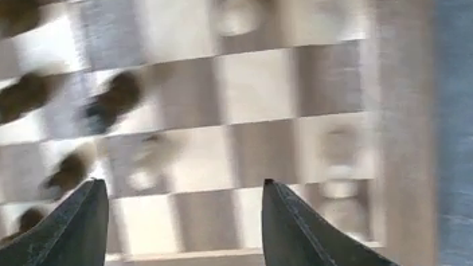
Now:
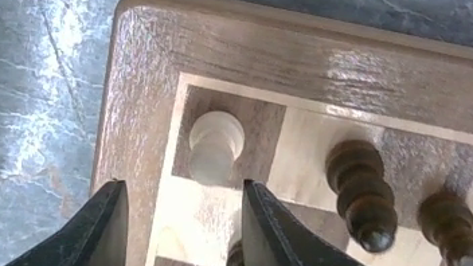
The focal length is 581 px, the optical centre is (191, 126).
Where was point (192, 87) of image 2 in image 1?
out of view
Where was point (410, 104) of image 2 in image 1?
out of view
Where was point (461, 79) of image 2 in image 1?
out of view
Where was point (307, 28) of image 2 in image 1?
out of view
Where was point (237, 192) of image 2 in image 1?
out of view
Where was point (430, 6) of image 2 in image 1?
out of view
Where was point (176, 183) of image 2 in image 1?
out of view
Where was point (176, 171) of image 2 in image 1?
out of view
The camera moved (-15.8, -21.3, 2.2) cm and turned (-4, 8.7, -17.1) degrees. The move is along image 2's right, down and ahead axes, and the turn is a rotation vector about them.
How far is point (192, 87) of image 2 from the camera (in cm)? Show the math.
In image 1: out of view, so can't triangulate
Depth: about 17.4 cm
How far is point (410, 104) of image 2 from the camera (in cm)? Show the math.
In image 1: out of view, so can't triangulate
Depth: about 16.7 cm
